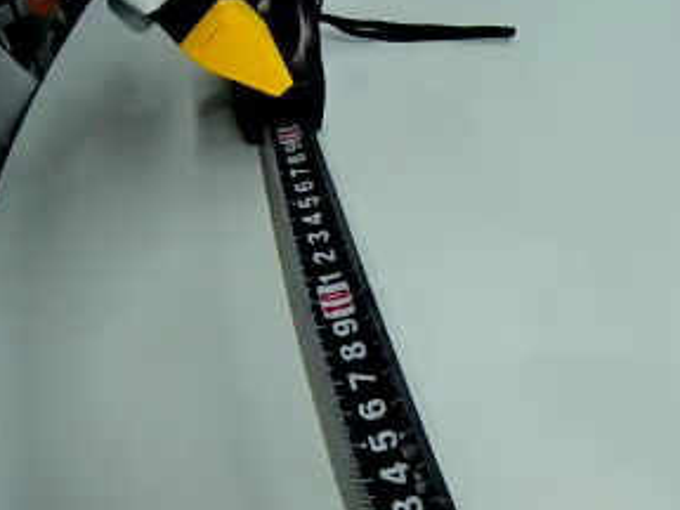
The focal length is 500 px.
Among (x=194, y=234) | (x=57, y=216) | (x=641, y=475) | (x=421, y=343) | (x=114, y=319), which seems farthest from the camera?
(x=57, y=216)

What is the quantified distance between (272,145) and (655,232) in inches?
6.68

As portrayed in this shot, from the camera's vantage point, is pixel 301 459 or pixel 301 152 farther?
pixel 301 152

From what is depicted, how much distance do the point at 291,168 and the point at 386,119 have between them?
62mm

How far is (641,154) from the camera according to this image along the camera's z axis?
8.45 inches

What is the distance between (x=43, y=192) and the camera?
0.802 feet

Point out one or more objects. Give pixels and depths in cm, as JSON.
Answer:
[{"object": "case", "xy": [282, 17], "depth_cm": 20.2}, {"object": "blade", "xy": [360, 360], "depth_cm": 14.6}]

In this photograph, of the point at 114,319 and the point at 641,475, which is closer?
the point at 641,475

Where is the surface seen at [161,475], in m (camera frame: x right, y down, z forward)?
(-0.059, 0.065, 0.139)

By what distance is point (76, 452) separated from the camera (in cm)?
14.6

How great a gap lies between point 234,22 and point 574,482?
203mm

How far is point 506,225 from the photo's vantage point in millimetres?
188

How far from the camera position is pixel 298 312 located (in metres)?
0.170

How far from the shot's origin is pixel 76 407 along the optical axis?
0.158 m

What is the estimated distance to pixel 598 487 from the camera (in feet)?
0.392

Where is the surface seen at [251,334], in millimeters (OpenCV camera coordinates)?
(-31, 26, 168)

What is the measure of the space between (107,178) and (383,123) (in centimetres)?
14.3

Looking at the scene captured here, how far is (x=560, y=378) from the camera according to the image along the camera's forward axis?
144 mm
